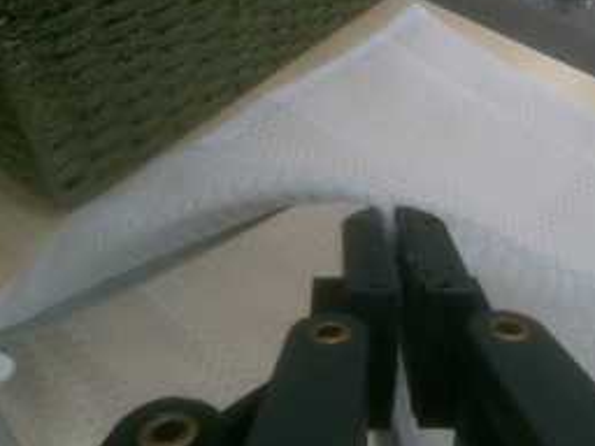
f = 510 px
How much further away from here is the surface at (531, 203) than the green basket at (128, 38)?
0.060m farther.
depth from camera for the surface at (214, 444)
Approximately 0.056m.
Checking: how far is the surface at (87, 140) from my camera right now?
The camera is 0.270m from the surface at (87, 140).
